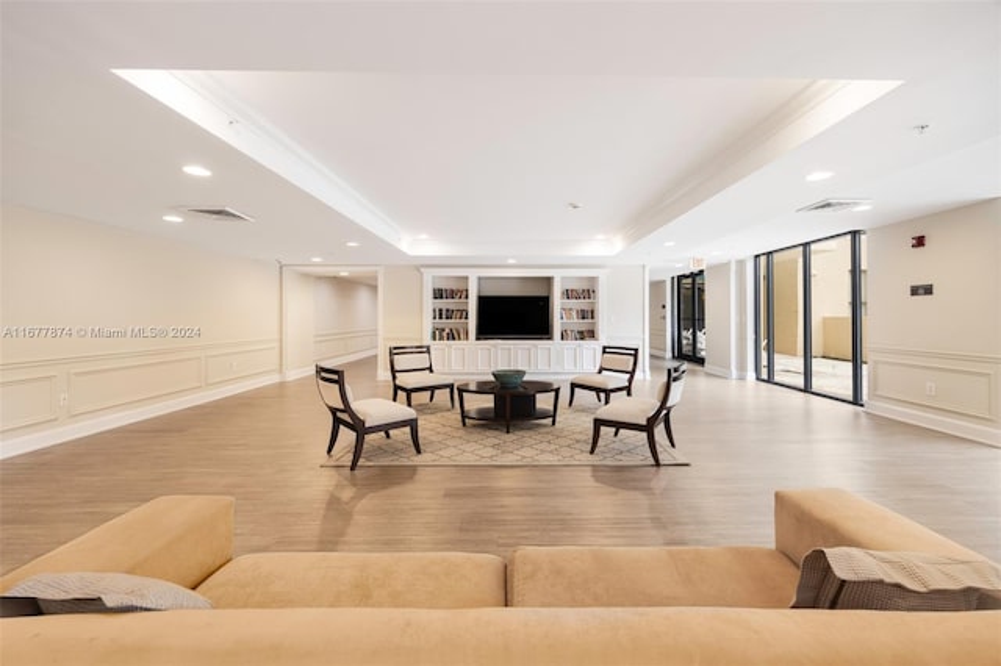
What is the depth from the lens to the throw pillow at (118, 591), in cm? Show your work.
Edges: (0, 608), (208, 599)
True size parallel to the image plane ≈ 38.9 cm
Size in the image = sqrt((208 - 0)^2 + (608 - 599)^2) = 208 px
Focal length ≈ 420 px
Depth = focal length * true size / size in the image = 420 * 38.9 / 208 = 78.5 cm
